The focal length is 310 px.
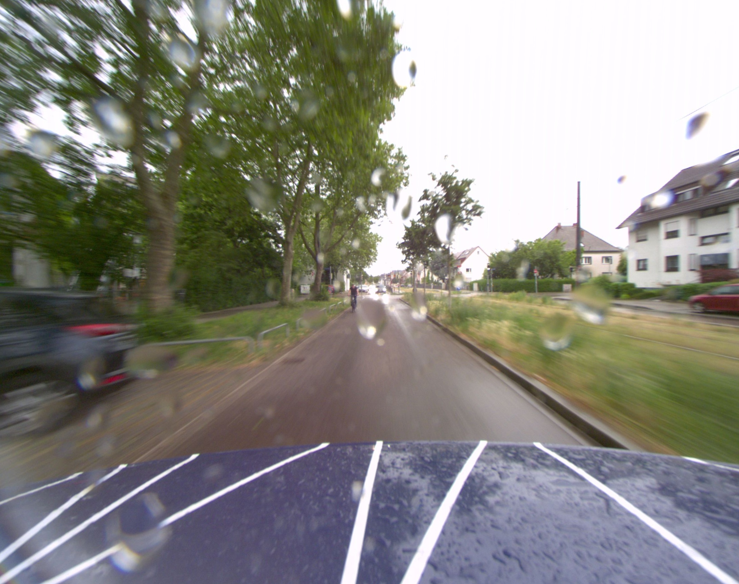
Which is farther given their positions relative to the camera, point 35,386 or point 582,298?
point 582,298

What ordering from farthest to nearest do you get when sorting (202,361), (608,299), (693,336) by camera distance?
(608,299), (693,336), (202,361)

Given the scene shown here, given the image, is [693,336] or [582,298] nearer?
[693,336]

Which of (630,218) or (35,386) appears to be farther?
(630,218)

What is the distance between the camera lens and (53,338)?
10.9ft

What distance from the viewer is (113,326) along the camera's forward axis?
13.2ft

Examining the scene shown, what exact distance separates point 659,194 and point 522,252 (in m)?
17.9

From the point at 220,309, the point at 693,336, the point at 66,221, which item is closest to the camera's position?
the point at 693,336

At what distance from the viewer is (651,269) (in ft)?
89.4

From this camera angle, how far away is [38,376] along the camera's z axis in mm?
3184

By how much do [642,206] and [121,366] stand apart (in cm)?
3885

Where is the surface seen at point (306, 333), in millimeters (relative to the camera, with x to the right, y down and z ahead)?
(-2128, 1409, 10498)

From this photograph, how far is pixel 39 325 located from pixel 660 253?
1470 inches

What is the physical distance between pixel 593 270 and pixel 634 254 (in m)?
28.3

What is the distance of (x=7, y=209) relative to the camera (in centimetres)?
957

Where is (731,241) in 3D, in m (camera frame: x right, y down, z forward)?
(24.86, -3.45, 20.14)

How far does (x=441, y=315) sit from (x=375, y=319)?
3510 mm

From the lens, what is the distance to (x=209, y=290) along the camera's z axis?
1660 cm

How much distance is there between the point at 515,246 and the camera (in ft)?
156

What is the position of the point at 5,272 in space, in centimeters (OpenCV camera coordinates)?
(-911, -49, 805)

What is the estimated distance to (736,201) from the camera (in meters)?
19.5

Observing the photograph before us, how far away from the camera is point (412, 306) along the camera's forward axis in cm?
2126

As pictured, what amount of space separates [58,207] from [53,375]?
11.8m
